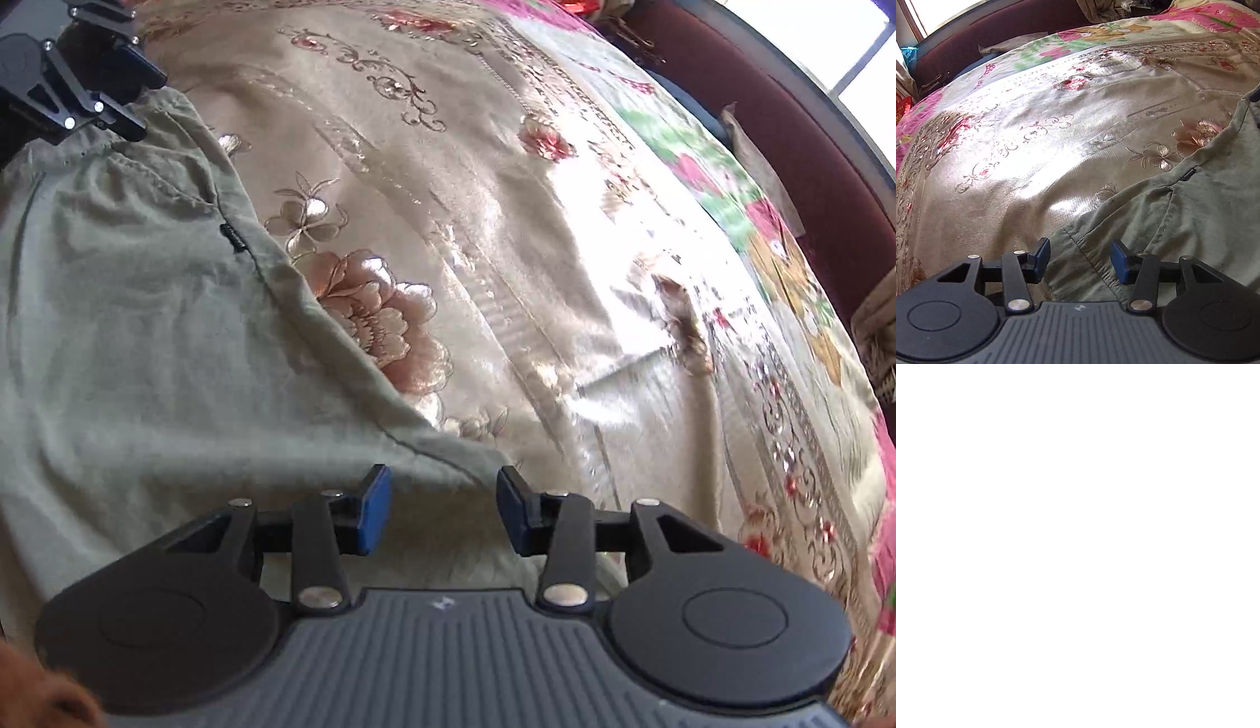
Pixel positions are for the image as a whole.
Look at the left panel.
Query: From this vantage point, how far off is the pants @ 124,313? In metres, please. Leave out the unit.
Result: 0.159
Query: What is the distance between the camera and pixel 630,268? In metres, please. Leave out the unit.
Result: 0.293
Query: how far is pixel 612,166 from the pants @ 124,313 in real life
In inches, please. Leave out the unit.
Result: 16.8
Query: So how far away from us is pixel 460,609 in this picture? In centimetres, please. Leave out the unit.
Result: 5.3
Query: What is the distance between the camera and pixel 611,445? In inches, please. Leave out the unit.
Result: 8.8
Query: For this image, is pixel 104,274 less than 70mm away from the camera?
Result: No.
